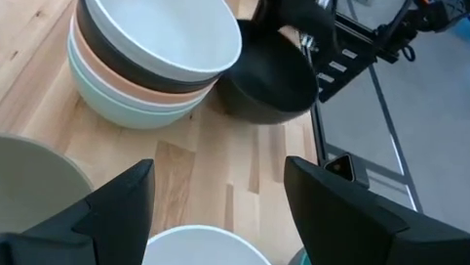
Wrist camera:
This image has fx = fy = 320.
### Would the part of the white bowl at (161, 14) survive a crop that discards the right half of the image?
yes

### Suppose the turquoise bowl at (126, 116) gets flicked horizontally so it leaves the picture as soon as possible. Does it go right or left?
left

### On which side should I place a label so it sits over the white bowl at (161, 14), left or right?
left

